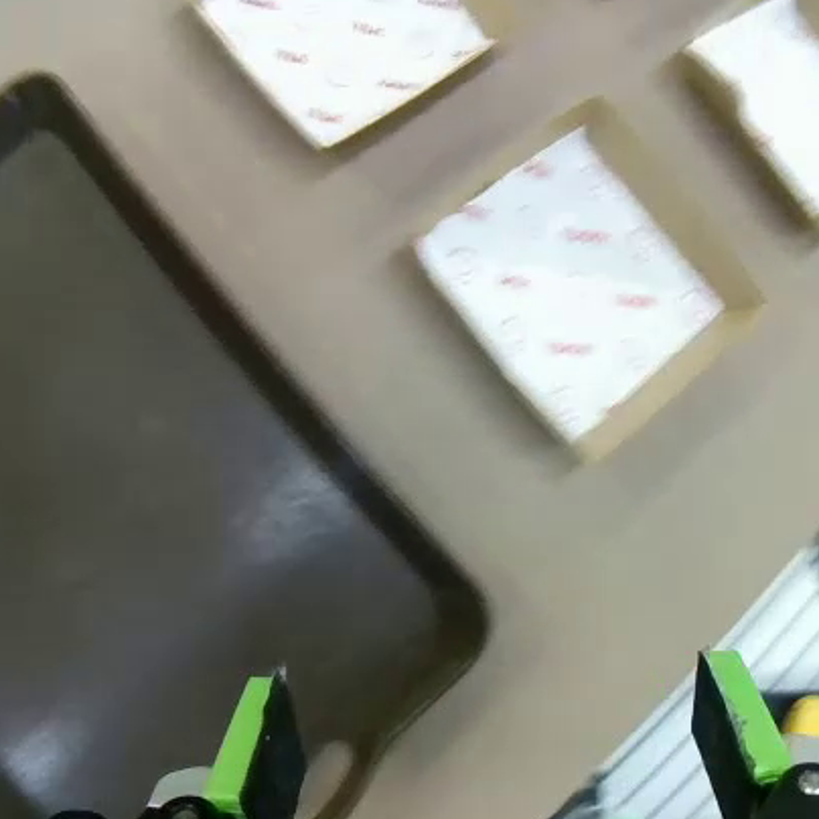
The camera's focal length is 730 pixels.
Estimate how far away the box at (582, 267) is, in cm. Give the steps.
Physical size ≈ 15.5 cm
Edge pixels: (492, 163), (684, 386)
Apparent size = √((684 − 492)² + (386 − 163)²) = 294 px
Distance = focal length × physical size / apparent size = 730 × 15.5 / 294 = 38.5 cm
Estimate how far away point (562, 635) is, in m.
0.373
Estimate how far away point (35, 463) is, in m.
0.309
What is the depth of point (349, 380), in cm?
35.1
